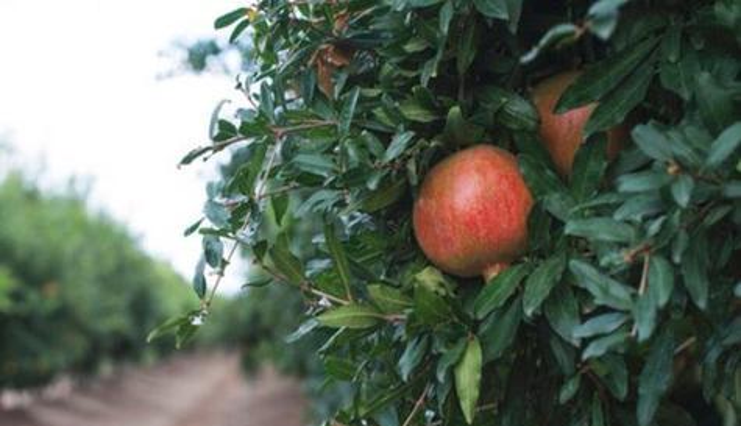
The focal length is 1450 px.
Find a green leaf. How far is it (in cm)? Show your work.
Pixel: (604, 77)
Opposite edges: (556, 111), (657, 39)
Apparent size = √((657 − 556)² + (111 − 39)²) = 124 px
True size ≈ 7.7 cm
Depth = focal length × true size ÷ apparent size = 1450 × 7.7 ÷ 124 = 90.0 cm
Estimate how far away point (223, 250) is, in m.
1.037
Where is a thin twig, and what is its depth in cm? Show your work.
Pixel: (247, 222)
Opposite edges: (206, 306), (281, 139)
Apparent size = √((281 − 206)² + (306 − 139)²) = 183 px
True size ≈ 13.2 cm
Depth = focal length × true size ÷ apparent size = 1450 × 13.2 ÷ 183 = 104.6 cm
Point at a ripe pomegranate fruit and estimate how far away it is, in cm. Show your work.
Pixel: (473, 213)
Opposite edges: (459, 275), (489, 145)
Apparent size = √((489 − 459)² + (275 − 145)²) = 133 px
True size ≈ 8.5 cm
Depth = focal length × true size ÷ apparent size = 1450 × 8.5 ÷ 133 = 92.7 cm
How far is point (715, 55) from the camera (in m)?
0.896
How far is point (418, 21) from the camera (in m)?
0.966
